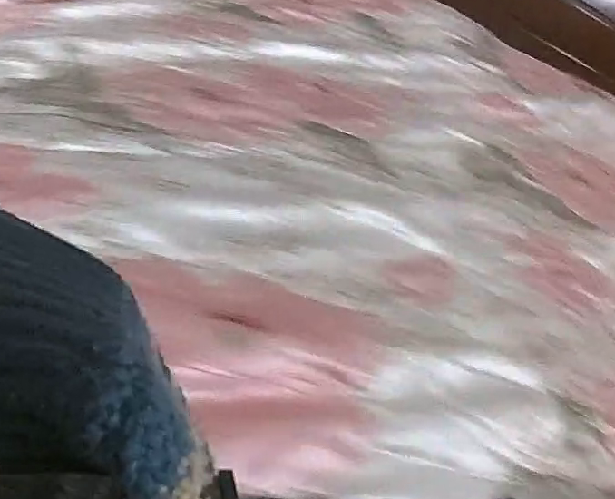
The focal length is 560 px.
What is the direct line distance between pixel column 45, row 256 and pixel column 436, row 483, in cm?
27.8
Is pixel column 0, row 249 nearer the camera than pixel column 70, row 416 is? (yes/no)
no
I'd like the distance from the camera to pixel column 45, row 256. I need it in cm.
12.0
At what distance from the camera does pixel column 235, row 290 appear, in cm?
37.7
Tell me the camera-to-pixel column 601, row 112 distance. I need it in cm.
119.9
